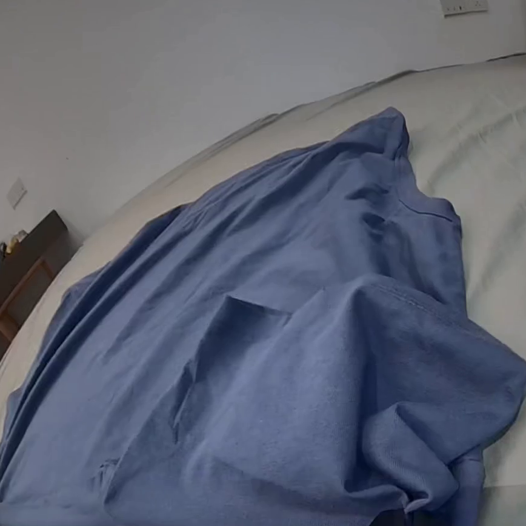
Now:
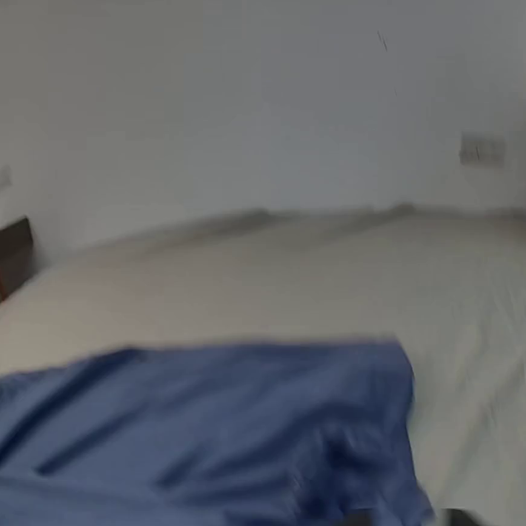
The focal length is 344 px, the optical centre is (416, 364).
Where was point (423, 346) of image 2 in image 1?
[422, 123]
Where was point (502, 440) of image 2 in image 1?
[491, 146]
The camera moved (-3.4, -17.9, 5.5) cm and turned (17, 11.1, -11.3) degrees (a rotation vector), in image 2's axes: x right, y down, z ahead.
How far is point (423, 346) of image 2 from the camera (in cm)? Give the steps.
Same point in image 1: (422, 123)
Lens distortion: too large to triangulate
Depth by eye ≈ 42.4 cm
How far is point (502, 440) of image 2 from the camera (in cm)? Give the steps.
Same point in image 1: (491, 146)
Lens distortion: too large to triangulate
Depth by eye ≈ 30.4 cm
